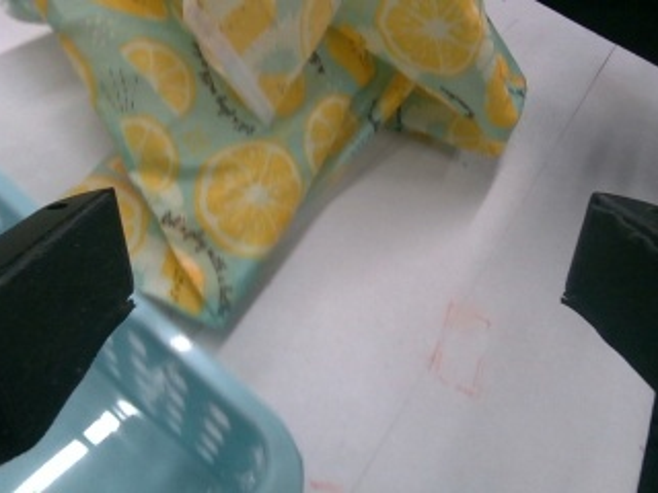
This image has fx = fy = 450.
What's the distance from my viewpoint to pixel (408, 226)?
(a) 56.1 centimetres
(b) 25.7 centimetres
b
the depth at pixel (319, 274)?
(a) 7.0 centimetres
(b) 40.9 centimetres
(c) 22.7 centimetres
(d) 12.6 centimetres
c
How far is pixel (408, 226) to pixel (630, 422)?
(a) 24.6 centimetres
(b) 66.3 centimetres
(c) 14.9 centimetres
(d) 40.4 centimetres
c
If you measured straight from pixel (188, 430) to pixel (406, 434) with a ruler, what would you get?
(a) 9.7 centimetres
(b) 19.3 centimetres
a
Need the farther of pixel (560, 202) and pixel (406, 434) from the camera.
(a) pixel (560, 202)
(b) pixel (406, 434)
a
